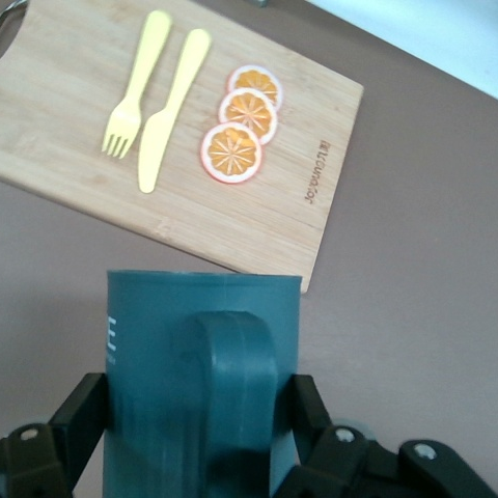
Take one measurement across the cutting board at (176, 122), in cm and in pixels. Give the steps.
Real span ≈ 32.2 cm
Edge pixels: (3, 56), (336, 183)
Apparent span = √((336 - 3)² + (183 - 56)²) = 356 px
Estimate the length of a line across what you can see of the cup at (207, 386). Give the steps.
Real span ≈ 6.0 cm
Edge pixels: (109, 384), (285, 388)
Apparent span = √((285 - 109)² + (388 - 384)²) = 176 px
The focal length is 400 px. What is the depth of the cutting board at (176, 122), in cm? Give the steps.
Distance from the camera = focal length × real span / apparent span = 400 × 32.2 / 356 = 36.2 cm
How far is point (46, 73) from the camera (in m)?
0.35
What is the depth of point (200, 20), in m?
0.39
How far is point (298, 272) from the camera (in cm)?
37.2
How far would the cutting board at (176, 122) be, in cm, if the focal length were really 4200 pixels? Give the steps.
Distance from the camera = focal length × real span / apparent span = 4200 × 32.2 / 356 = 379.9 cm
